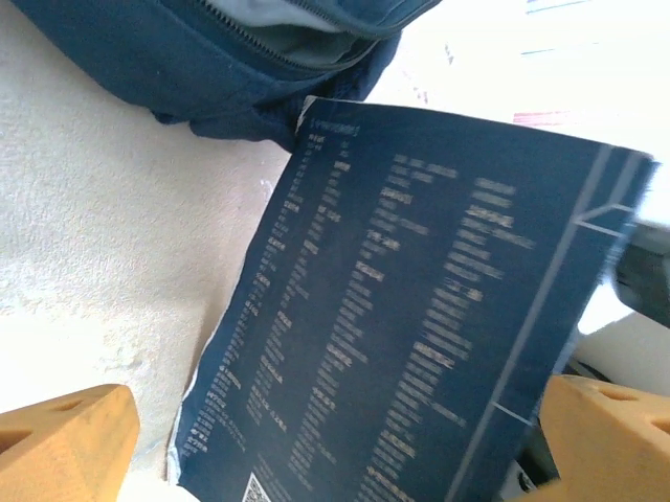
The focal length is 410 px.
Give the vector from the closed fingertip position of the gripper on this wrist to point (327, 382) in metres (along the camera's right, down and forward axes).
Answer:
(-0.002, 0.008, 0.034)

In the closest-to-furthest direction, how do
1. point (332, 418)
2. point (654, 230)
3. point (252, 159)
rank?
1. point (654, 230)
2. point (332, 418)
3. point (252, 159)

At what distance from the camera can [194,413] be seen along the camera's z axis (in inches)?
7.01

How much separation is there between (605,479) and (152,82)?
155 millimetres

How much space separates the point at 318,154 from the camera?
0.151 metres

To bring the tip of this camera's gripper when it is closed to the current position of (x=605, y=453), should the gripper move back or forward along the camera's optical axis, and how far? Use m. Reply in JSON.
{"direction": "back", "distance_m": 0.022}

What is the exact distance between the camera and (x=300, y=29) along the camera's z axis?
0.462ft

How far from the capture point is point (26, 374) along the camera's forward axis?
13.3 cm

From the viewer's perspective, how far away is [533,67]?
71.3cm

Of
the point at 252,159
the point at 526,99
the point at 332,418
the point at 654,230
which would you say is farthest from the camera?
the point at 526,99

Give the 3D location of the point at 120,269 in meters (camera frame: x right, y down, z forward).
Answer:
(-0.081, 0.008, 0.156)

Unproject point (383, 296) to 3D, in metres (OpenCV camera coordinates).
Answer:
(0.015, 0.014, 0.119)

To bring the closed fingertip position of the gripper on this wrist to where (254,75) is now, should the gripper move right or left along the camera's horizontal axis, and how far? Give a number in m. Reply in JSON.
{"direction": "left", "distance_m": 0.025}

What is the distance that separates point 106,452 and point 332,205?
0.093 m

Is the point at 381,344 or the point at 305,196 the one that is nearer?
the point at 381,344

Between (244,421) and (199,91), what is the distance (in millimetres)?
121

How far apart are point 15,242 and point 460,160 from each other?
13.8 cm

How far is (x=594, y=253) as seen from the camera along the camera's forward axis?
3.47 inches

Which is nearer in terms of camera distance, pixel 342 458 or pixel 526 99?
pixel 342 458

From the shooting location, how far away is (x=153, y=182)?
0.534ft

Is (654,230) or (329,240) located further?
(329,240)

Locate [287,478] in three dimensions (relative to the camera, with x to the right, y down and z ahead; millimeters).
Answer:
(-15, 79, 138)

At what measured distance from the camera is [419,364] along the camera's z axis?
0.357 ft

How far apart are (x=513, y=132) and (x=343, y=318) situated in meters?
0.071

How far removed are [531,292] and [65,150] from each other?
5.83 inches

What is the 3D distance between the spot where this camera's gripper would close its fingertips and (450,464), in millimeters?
36

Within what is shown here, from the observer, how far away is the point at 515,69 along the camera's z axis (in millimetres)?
643
